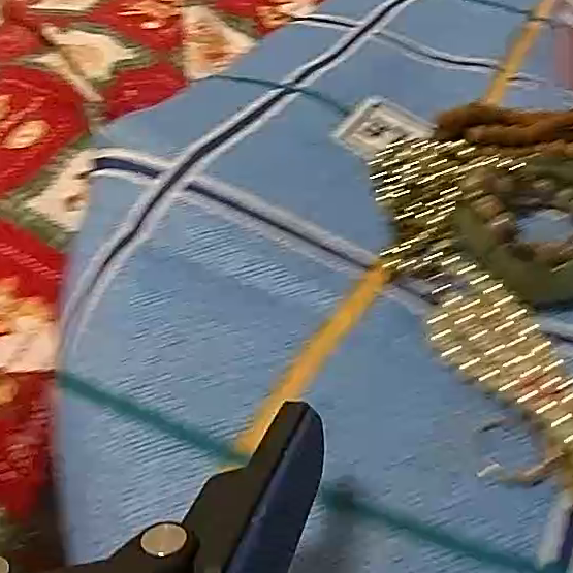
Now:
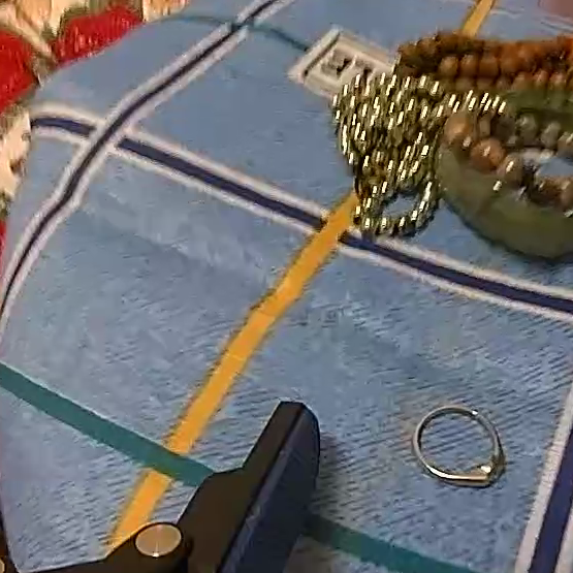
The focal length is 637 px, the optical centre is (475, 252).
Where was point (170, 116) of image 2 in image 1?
[229, 165]
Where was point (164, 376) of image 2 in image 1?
[232, 388]
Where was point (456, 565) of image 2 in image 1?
[492, 548]
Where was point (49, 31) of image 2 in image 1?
[98, 80]
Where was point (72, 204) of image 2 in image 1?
[141, 238]
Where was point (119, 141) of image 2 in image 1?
[185, 185]
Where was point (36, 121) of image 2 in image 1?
[101, 162]
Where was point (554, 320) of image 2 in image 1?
[570, 351]
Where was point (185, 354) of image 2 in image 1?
[250, 370]
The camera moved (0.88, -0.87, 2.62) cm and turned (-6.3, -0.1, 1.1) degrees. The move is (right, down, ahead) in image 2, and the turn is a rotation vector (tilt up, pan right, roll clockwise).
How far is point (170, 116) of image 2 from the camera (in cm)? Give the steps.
In image 1: (229, 165)
Lens distortion: too large to triangulate
Estimated depth ≈ 17.8 cm
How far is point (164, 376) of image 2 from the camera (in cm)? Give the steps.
In image 1: (232, 388)
Lens distortion: too large to triangulate
Estimated depth ≈ 12.9 cm
